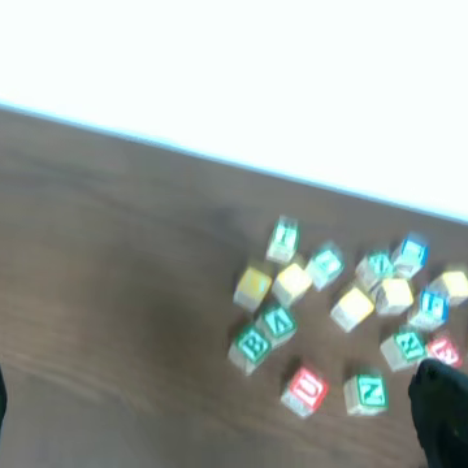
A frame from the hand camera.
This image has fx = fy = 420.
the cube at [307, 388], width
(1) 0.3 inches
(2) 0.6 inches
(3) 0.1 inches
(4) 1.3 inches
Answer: 4
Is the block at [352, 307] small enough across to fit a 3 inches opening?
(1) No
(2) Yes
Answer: 2
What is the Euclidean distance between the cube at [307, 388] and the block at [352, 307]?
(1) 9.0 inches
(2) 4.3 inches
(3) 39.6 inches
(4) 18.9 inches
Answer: 2
